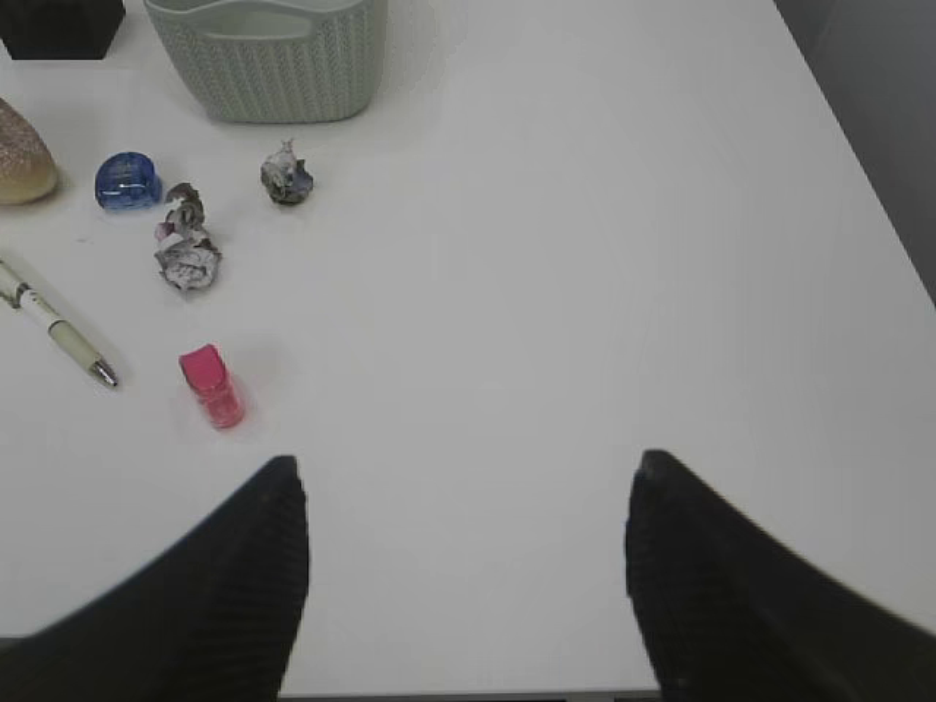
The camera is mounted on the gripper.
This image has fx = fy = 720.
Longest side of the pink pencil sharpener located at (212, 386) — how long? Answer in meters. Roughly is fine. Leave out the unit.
0.04
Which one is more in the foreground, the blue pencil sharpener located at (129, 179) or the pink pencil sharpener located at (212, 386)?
pink pencil sharpener
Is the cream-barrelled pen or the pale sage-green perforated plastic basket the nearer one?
cream-barrelled pen
